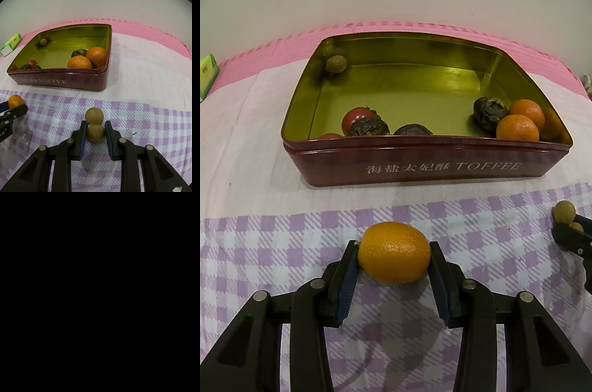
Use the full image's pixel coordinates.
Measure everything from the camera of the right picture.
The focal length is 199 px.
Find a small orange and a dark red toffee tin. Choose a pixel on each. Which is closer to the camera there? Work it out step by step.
Small orange: at (394, 254), depth ≈ 9.6 cm
Dark red toffee tin: at (424, 167), depth ≈ 13.2 cm
Depths: 9.6 < 13.2
Closer to the camera: small orange
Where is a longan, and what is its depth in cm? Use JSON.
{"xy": [336, 64], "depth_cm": 19.3}
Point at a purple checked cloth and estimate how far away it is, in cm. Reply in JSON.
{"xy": [230, 250], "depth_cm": 11.7}
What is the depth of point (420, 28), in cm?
29.2
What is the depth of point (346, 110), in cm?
18.1
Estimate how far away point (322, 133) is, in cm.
16.7
